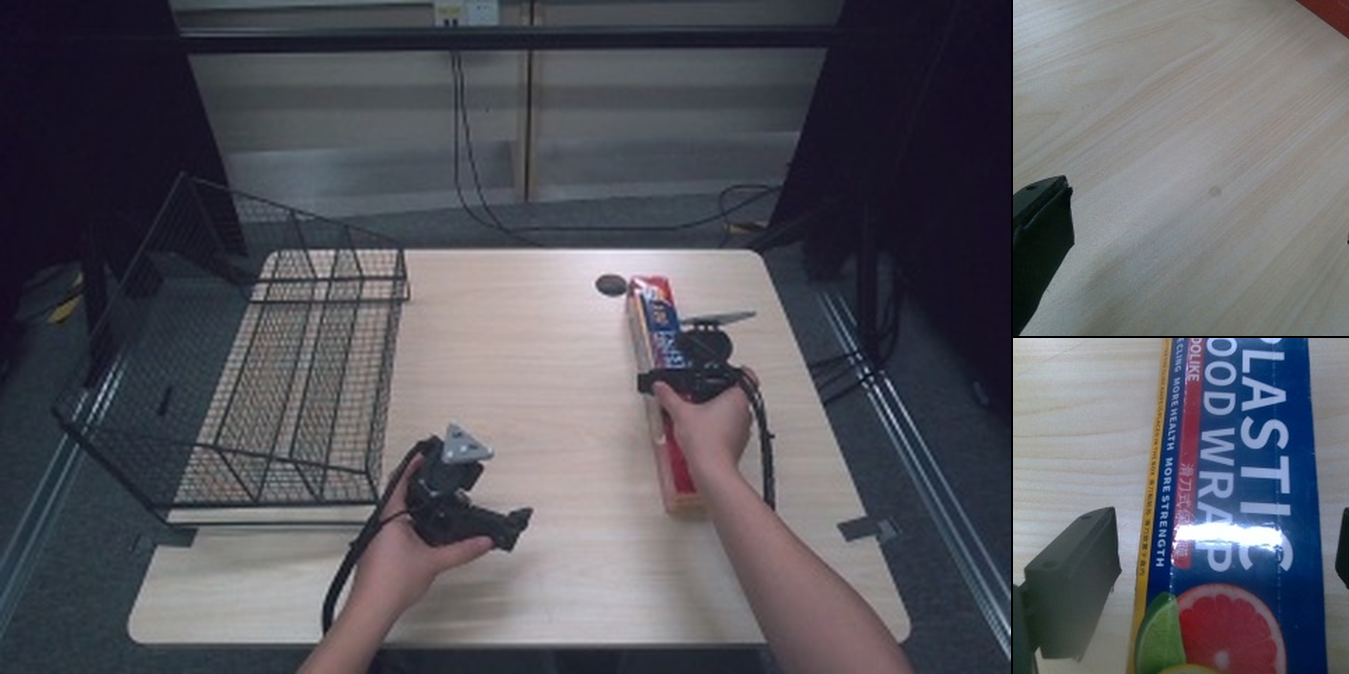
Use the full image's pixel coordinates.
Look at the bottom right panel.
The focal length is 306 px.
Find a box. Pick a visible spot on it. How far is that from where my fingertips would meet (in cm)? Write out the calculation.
Where the fingertips would meet: pixel (1224, 523), depth ≈ 11.2 cm
Box: pixel (1239, 512), depth ≈ 8.3 cm
Forward = object depth - fingertip depth = 8.3 - 11.2 = -2.9 cm
Right of the fingertips ≈ 0.2 cm
Down from the fingertips ≈ -0.5 cm
Straight-line distance = √(forward² + right² + down²) = √((-2.9)² + 0.2² + (-0.5)²) = 2.9 cm
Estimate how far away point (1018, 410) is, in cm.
16.7
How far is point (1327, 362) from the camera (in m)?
0.158
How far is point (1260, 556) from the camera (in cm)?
7.9
